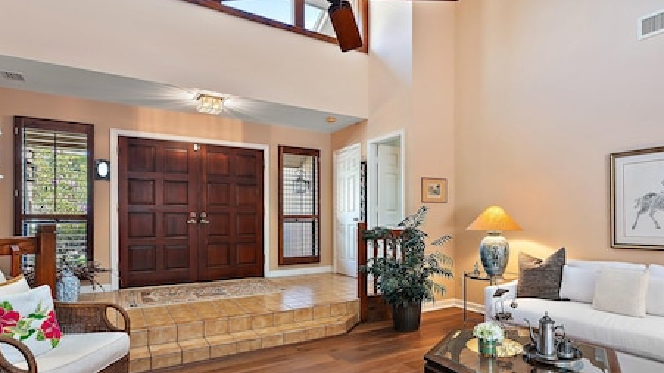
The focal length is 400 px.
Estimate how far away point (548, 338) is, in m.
2.189
